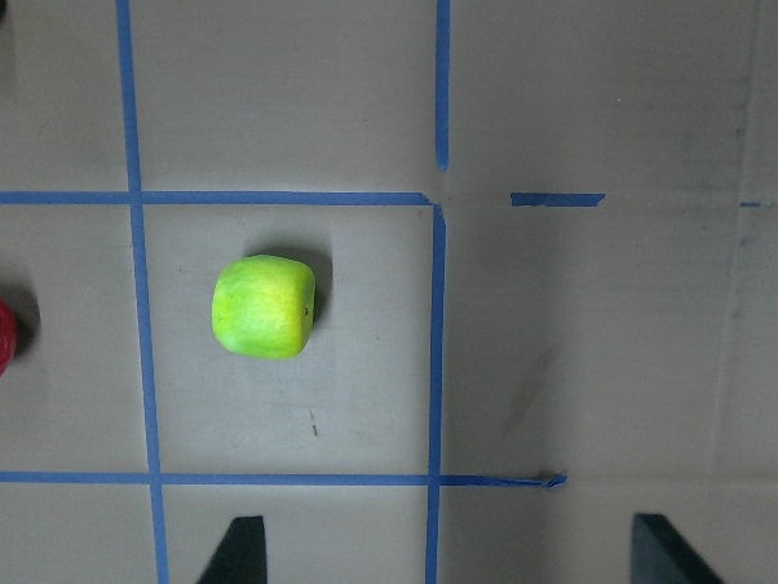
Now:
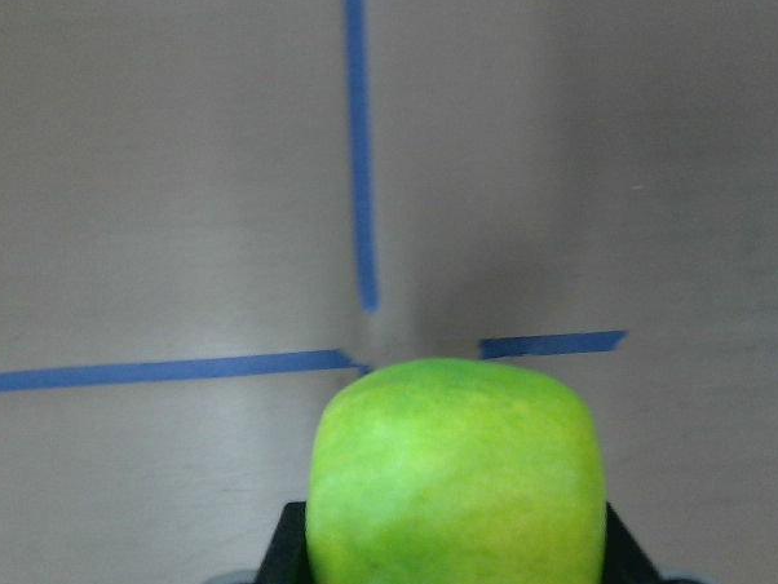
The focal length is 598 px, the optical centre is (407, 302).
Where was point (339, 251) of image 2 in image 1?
[427, 128]
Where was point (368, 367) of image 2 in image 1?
[437, 206]
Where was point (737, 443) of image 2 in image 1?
[668, 273]
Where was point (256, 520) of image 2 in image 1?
[359, 300]
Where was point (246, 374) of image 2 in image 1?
[361, 204]
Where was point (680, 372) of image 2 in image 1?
[636, 224]
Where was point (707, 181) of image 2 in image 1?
[665, 100]
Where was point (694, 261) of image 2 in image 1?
[652, 152]
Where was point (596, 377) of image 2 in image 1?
[582, 223]
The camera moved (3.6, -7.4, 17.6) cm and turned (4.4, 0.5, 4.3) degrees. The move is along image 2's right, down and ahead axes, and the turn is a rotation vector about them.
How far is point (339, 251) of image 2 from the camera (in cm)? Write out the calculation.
In image 1: (427, 128)
Lens distortion: small
Without the rotation = (427, 128) rotated by (-4.4, -0.5, -4.3) degrees = (410, 176)
Parallax in y = 176 - 251 = -75 px
Pixels from centre = 176 - 302 = -126 px
Depth = (focal length × move down - pixels from centre × move ahead) / parallax = (598 × (-7.4) - (-126) × 17.6) / (-75) = (-4425.2 - (-2217.6)) / (-75) = -2207.6 / (-75) = 29.4 cm
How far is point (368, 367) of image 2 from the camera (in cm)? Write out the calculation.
In image 1: (437, 206)
Lens distortion: small
Without the rotation = (437, 206) rotated by (-4.4, -0.5, -4.3) degrees = (426, 251)
Parallax in y = 251 - 367 = -116 px
Pixels from centre = 251 - 302 = -51 px
Depth = (focal length × move down - pixels from centre × move ahead) / parallax = (598 × (-7.4) - (-51) × 17.6) / (-116) = (-4425.2 - (-897.6)) / (-116) = -3527.6 / (-116) = 30.4 cm
